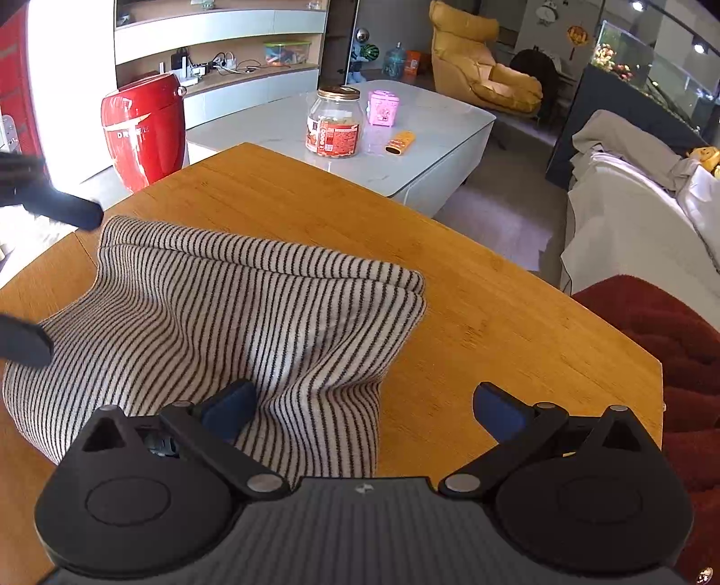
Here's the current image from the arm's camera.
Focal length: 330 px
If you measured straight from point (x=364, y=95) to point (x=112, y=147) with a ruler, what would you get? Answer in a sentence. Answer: The distance of point (x=364, y=95) from point (x=112, y=147) is about 885 millimeters.
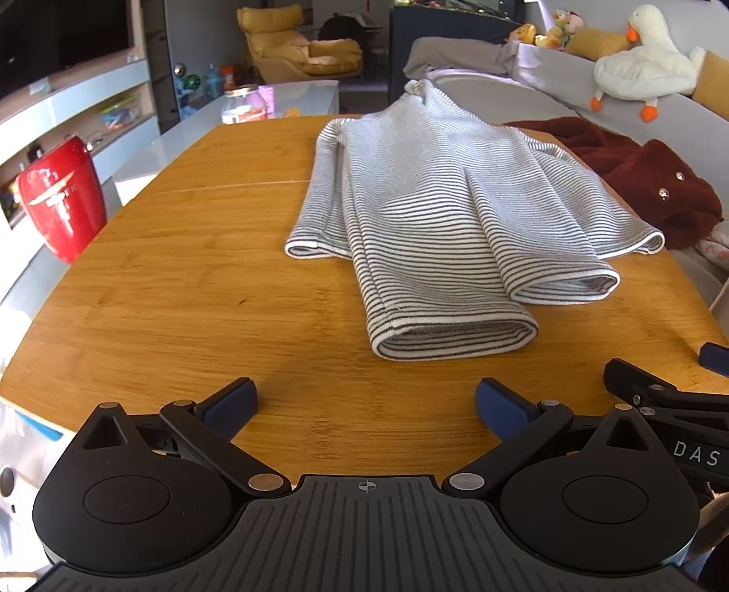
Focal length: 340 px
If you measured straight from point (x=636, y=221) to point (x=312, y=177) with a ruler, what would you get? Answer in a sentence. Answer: The distance of point (x=636, y=221) from point (x=312, y=177) is about 323 millimeters.
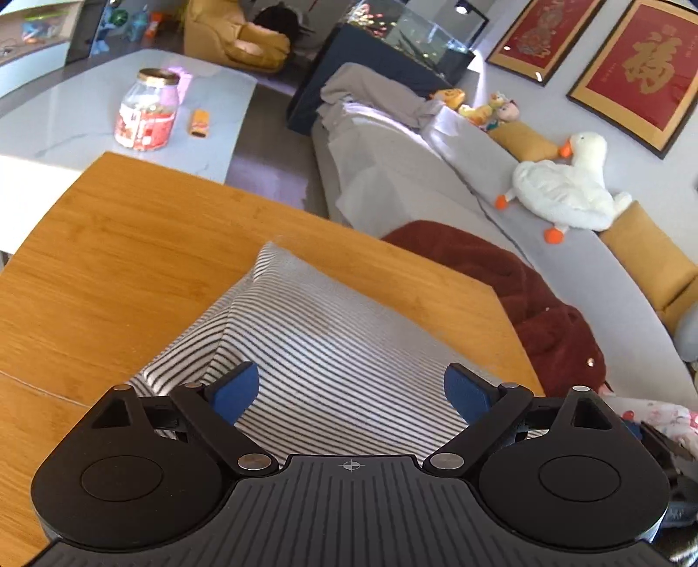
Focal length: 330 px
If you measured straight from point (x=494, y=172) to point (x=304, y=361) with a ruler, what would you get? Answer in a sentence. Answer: The distance of point (x=494, y=172) from point (x=304, y=361) is about 1505 millimeters.
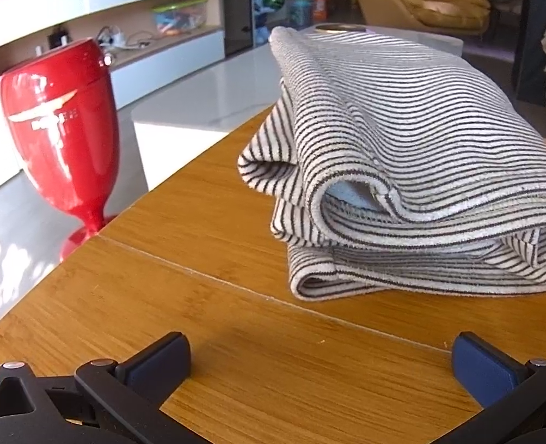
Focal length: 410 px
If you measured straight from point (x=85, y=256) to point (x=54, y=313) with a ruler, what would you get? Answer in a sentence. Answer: The distance of point (x=85, y=256) from point (x=54, y=313) is about 44 millimeters.
